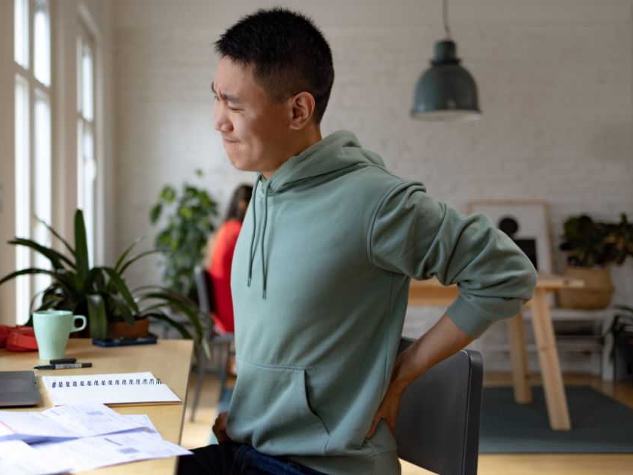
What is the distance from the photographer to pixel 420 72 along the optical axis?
6056 millimetres

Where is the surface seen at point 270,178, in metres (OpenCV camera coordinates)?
(-0.09, -0.11, 1.55)

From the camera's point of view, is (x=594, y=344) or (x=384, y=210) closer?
(x=384, y=210)

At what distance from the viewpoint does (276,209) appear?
152 centimetres

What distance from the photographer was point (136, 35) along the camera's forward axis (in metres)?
5.91

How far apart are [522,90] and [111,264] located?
3.31 meters

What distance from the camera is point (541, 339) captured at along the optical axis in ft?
14.4

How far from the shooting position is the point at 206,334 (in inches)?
180

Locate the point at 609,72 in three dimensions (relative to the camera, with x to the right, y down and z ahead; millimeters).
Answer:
(2177, -1233, 6147)

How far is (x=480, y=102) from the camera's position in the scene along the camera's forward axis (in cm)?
611

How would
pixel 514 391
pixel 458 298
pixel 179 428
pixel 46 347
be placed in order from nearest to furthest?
pixel 179 428 → pixel 458 298 → pixel 46 347 → pixel 514 391

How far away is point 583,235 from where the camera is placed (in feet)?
19.3

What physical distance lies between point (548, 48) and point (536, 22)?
209 mm

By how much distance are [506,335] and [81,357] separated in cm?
468

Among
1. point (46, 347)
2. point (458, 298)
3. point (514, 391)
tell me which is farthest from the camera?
point (514, 391)

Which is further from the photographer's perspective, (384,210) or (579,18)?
(579,18)

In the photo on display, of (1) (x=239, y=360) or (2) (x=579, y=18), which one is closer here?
(1) (x=239, y=360)

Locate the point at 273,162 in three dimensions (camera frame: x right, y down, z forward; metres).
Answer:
(-0.08, -0.14, 1.51)

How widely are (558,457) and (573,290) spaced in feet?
7.36

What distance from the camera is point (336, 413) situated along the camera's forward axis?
1.41 m

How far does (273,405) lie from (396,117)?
4.82m

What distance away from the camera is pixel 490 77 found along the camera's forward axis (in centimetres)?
610

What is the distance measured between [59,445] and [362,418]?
1.73 feet
